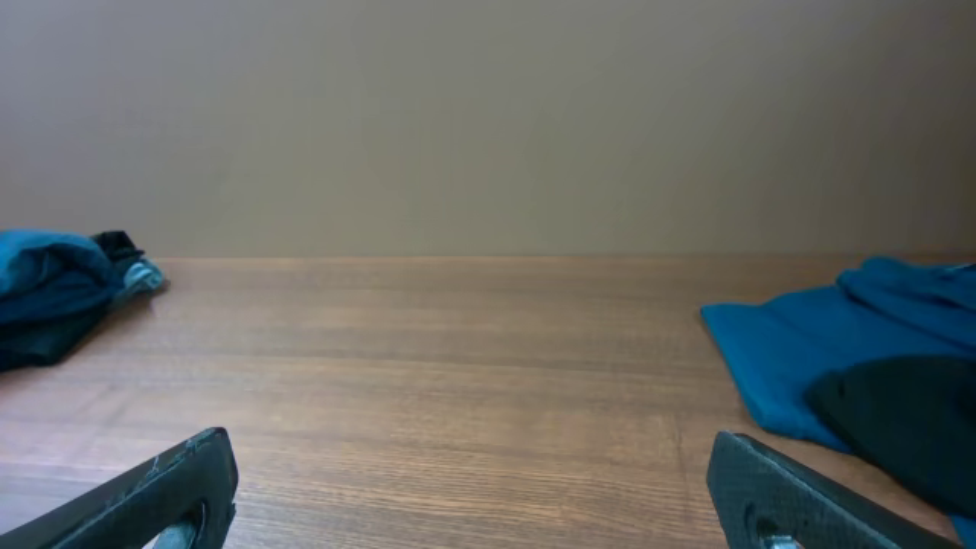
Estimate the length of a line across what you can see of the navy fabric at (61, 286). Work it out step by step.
True size ≈ 8.6 cm
Edges: (61, 234), (61, 316)
Apparent size = 316 - 234 = 82 px
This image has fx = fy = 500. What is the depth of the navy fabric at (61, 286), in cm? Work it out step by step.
Depth = focal length · true size / apparent size = 500 · 8.6 / 82 = 52.4 cm
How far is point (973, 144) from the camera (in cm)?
50.1
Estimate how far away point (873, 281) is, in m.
0.461
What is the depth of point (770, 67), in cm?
49.3
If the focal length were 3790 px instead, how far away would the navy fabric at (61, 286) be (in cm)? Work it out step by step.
Depth = focal length · true size / apparent size = 3790 · 8.6 / 82 = 397.5 cm
